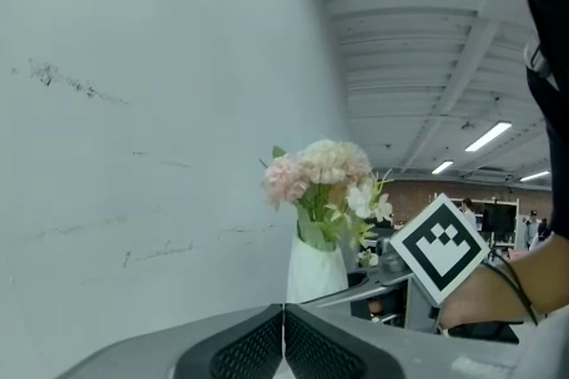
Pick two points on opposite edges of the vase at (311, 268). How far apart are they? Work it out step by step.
Physical size ≈ 5.9 cm
Opposite edges: (290, 268), (345, 268)
Size in the image = 345 − 290 = 55 px
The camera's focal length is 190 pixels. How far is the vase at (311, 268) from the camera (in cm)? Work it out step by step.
Distance = focal length × physical size ÷ size in the image = 190 × 5.9 ÷ 55 = 20.4 cm
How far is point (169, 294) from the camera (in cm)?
18.4
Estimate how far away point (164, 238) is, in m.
0.18
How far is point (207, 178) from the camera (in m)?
0.24
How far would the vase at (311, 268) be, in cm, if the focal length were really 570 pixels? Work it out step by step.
Distance = focal length × physical size ÷ size in the image = 570 × 5.9 ÷ 55 = 61.1 cm
